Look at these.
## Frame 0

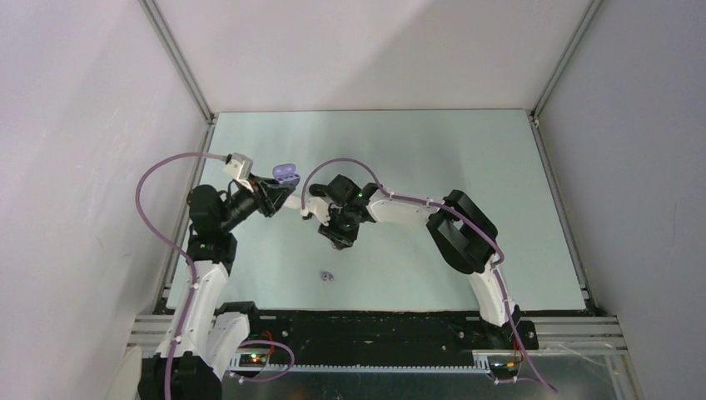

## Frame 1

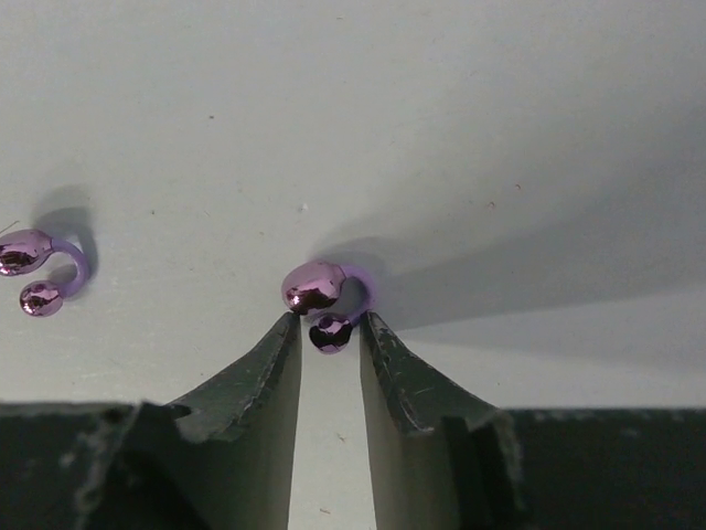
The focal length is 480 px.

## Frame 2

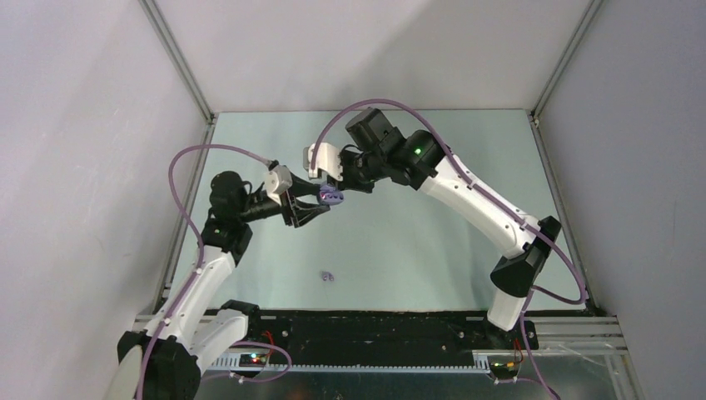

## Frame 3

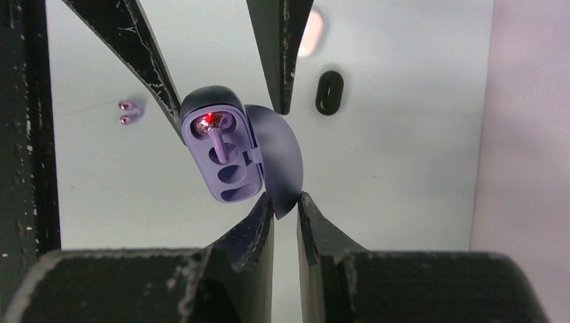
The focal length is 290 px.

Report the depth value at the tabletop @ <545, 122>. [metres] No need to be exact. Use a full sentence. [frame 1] Seen from the camera, the tabletop @ <545, 122> lies at a depth of 0.13 m.
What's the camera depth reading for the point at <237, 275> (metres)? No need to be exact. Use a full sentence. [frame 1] The point at <237, 275> has a depth from the camera of 0.15 m.
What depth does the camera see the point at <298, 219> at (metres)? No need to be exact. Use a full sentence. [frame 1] Measured from the camera, the point at <298, 219> is 0.14 m away.
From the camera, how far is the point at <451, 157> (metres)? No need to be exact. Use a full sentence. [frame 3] Measured from the camera, the point at <451, 157> is 0.55 m away.
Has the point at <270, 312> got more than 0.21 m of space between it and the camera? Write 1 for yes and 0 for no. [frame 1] 0
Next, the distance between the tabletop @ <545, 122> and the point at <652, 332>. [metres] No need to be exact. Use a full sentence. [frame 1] The tabletop @ <545, 122> and the point at <652, 332> are 0.07 m apart.
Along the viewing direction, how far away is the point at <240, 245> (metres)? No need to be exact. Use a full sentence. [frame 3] From the lens, the point at <240, 245> is about 0.08 m away.
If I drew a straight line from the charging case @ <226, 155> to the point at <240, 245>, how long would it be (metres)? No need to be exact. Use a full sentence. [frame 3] The 3D distance between the charging case @ <226, 155> and the point at <240, 245> comes to 0.05 m.
